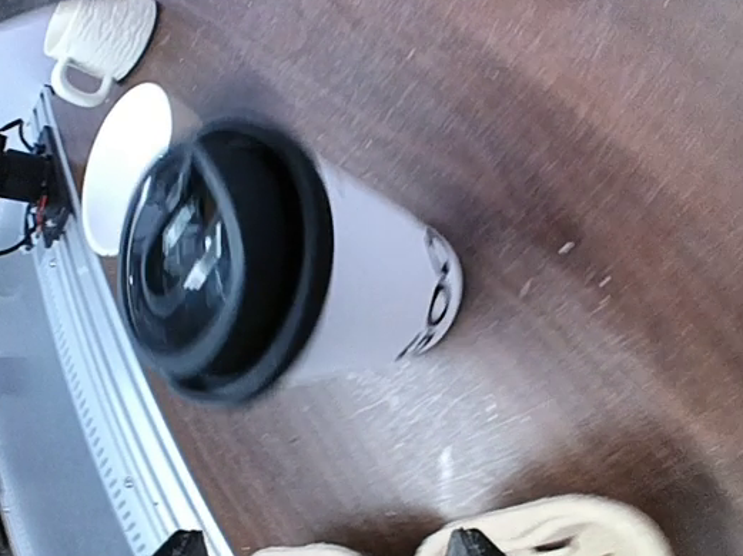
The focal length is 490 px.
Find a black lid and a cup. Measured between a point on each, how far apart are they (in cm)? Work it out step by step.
Black lid: pixel (227, 243), depth: about 11.6 cm
Cup: pixel (100, 33), depth: about 37.7 cm
Gap across the image: about 30.0 cm
Depth gap = 37.7 - 11.6 = 26.1 cm
Straight-line distance = sqrt(gap across the image^2 + depth gap^2) = sqrt(30.0^2 + 26.1^2) = 39.8 cm
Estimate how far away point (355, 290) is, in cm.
13.5
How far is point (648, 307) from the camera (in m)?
0.159
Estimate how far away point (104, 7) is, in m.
0.368
